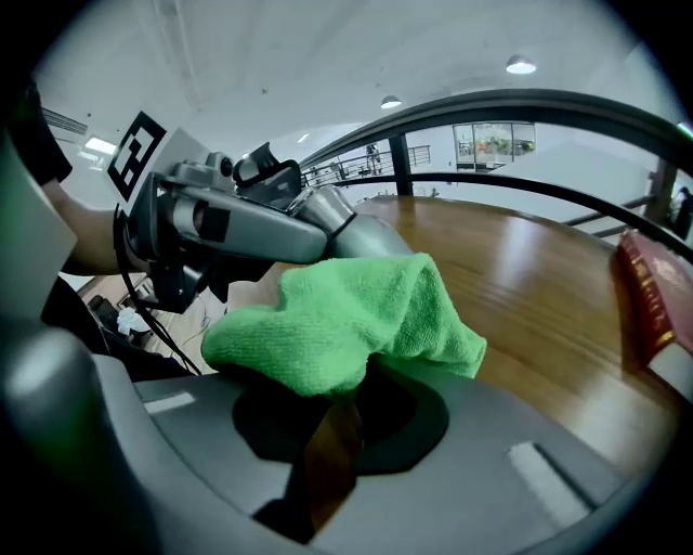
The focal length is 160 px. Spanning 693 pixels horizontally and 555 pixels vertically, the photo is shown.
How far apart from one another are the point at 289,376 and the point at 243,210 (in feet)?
0.287

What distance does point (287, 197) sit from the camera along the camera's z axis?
2.632ft

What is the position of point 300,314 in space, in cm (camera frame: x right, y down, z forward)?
(-2.0, 1.9, 6.7)

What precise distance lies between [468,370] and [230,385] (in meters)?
0.134

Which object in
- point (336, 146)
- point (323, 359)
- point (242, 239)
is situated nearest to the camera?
point (323, 359)

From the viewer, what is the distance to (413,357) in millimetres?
80

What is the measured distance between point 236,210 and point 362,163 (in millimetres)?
5617

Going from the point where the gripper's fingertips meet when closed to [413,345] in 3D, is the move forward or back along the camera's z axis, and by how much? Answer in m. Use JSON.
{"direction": "back", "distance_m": 0.026}

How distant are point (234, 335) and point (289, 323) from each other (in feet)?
0.088

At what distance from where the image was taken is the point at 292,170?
731 millimetres

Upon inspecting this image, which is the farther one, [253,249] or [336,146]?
[336,146]

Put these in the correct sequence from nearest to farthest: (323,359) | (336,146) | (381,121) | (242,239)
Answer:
(323,359), (242,239), (381,121), (336,146)

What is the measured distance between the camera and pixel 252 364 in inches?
2.25

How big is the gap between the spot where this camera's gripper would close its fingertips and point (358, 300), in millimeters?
49

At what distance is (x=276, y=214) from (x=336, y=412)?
0.147m

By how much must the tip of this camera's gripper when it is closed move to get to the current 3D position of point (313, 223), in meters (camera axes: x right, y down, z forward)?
(-0.016, -0.085, 0.000)

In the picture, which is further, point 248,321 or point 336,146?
point 336,146

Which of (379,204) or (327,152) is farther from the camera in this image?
(327,152)

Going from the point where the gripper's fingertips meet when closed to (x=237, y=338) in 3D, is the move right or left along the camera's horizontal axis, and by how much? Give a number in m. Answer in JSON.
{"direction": "left", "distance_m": 0.041}

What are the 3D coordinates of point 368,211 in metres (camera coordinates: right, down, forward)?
(0.064, -0.179, 0.480)

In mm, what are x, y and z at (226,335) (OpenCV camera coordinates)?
(-55, 30, 60)

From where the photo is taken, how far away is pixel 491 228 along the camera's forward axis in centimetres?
24.0

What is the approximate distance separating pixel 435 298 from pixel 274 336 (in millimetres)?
81

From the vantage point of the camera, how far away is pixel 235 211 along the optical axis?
3.08 inches

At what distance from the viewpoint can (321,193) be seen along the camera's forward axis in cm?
10.5

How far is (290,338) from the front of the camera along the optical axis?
0.061 metres

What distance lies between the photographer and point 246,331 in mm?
61
